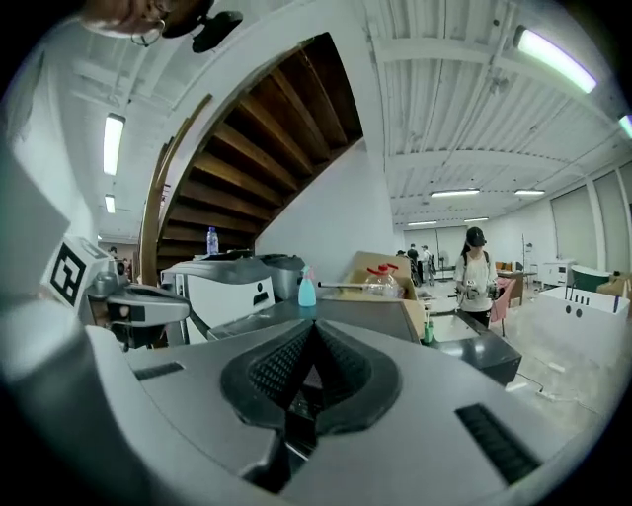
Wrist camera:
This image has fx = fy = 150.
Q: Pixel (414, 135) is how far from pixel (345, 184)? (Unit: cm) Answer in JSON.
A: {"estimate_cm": 126}
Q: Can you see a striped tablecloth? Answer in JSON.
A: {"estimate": false}
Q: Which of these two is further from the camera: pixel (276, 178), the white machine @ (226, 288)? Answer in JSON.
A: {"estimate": "pixel (276, 178)"}
